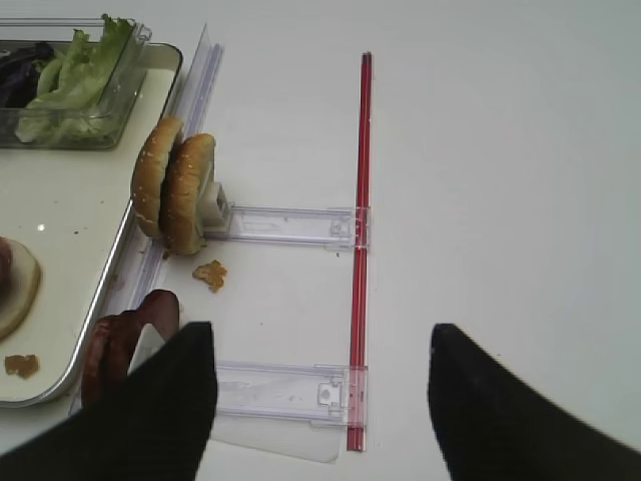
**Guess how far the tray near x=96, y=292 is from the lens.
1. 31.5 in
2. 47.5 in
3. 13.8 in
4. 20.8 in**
3.

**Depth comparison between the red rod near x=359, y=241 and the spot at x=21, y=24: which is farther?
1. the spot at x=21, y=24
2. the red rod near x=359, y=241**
1.

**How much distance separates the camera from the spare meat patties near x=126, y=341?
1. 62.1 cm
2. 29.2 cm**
2.

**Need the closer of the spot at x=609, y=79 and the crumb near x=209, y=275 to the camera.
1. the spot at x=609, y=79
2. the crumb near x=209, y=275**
2.

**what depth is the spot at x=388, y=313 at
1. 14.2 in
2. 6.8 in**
1.

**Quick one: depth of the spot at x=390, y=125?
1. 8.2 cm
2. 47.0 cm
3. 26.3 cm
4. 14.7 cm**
2.

